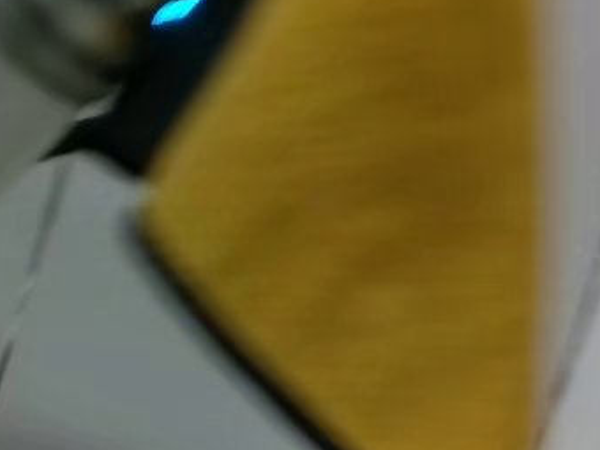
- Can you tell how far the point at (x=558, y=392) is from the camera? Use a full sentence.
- The point at (x=558, y=392) lies at roughly 83.1 cm from the camera.
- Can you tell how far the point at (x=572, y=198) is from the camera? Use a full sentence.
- The point at (x=572, y=198) lies at roughly 81.5 cm from the camera.
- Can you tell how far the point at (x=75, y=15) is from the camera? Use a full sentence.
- The point at (x=75, y=15) lies at roughly 35.2 cm from the camera.
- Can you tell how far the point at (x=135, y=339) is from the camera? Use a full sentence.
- The point at (x=135, y=339) lies at roughly 74.4 cm from the camera.
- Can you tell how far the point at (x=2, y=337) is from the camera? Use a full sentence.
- The point at (x=2, y=337) lies at roughly 71.8 cm from the camera.
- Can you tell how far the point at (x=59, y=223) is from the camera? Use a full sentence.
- The point at (x=59, y=223) lies at roughly 71.8 cm from the camera.
